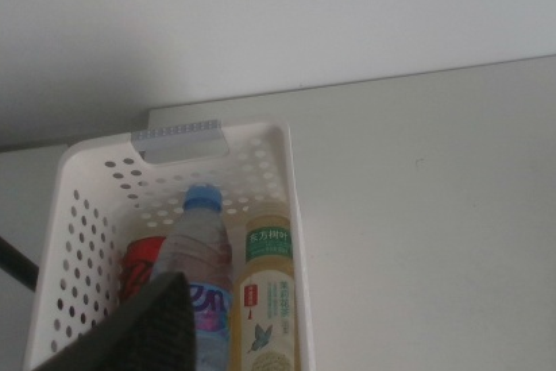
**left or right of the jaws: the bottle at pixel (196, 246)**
left

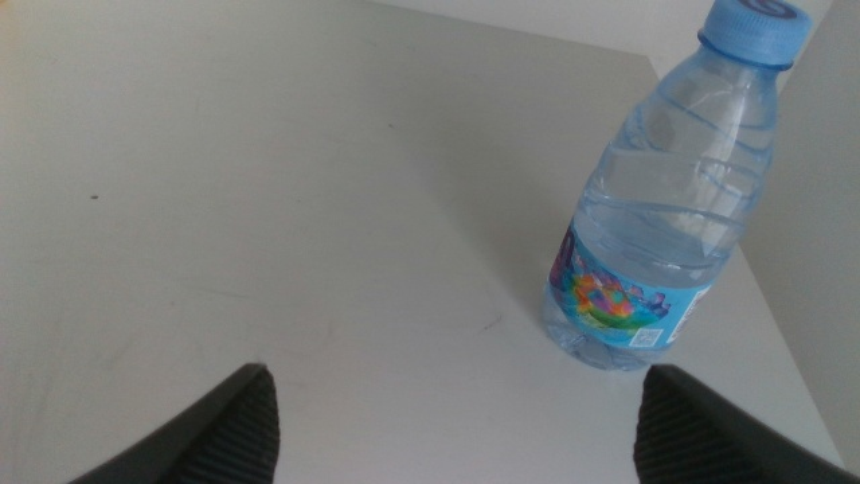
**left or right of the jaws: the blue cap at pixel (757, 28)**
right

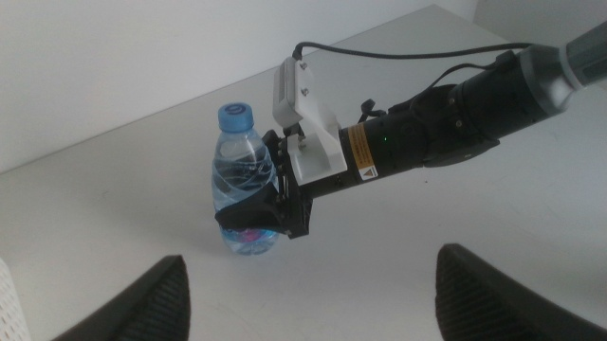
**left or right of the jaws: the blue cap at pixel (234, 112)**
left

